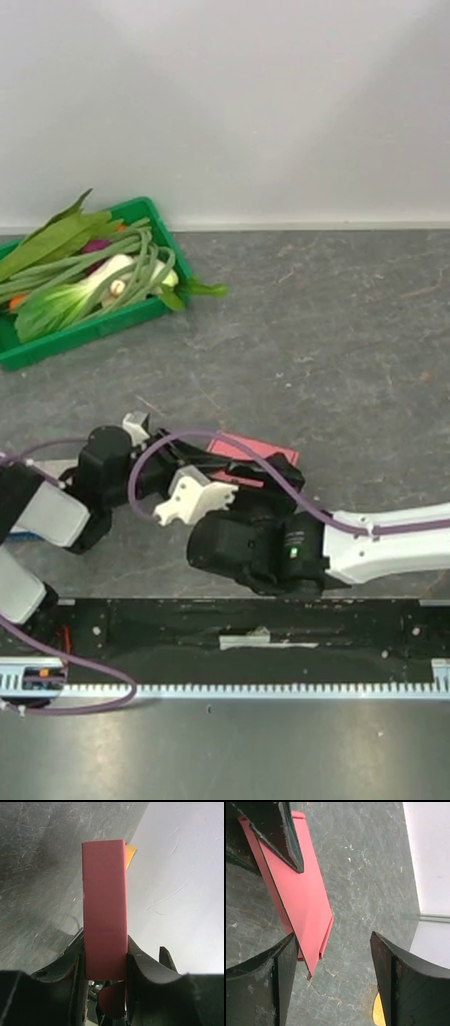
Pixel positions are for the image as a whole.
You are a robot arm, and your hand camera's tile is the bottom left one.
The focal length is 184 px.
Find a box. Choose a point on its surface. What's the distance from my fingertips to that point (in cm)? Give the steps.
Where the fingertips would meet: pixel (105, 938), depth ≈ 14.9 cm
Box: pixel (103, 905), depth ≈ 10.3 cm
Ahead = object depth - fingertip depth = 10.3 - 14.9 = -4.6 cm
Right of the fingertips ≈ 0.0 cm
Down from the fingertips ≈ -2.5 cm
Distance = sqrt(ahead^2 + right^2 + down^2) = sqrt((-4.6)^2 + 0.0^2 + (-2.5)^2) = 5.2 cm
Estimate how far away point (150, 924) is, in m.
0.793
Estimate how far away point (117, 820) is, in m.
0.298
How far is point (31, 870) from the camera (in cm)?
12.0
